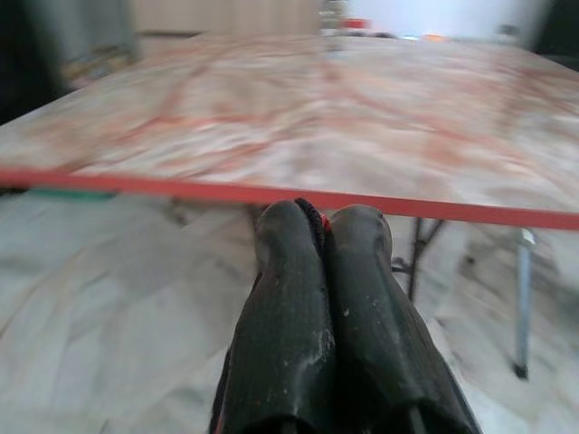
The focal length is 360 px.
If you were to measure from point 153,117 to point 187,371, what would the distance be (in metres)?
0.640

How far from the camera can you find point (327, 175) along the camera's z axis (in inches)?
11.36

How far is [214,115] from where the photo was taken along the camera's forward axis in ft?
1.287

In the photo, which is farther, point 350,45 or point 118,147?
point 350,45

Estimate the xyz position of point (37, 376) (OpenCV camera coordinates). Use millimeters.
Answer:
(-581, 364, 814)

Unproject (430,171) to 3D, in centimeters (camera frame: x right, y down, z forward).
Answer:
(11.4, -3.8, 29.9)

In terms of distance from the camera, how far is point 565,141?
0.362 metres

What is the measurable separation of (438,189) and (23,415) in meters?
0.961

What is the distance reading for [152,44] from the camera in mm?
973

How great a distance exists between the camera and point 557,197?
27.1 cm

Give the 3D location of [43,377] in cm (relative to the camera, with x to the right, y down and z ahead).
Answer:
(-56.7, 36.7, 81.4)

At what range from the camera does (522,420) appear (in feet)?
2.562

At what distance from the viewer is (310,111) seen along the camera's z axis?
408mm

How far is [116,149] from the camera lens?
32.6 centimetres

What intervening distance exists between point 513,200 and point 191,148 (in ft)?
0.869

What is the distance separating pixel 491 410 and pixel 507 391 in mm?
67

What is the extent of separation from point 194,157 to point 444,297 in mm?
936

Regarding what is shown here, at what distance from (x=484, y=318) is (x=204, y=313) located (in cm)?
75.0

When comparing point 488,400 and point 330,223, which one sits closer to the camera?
point 330,223

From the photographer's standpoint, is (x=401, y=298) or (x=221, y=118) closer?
(x=401, y=298)

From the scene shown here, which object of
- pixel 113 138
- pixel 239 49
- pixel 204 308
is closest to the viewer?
pixel 113 138

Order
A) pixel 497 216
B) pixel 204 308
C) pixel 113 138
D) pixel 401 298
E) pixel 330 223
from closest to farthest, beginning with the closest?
pixel 401 298 < pixel 330 223 < pixel 497 216 < pixel 113 138 < pixel 204 308

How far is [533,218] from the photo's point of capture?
10.03 inches
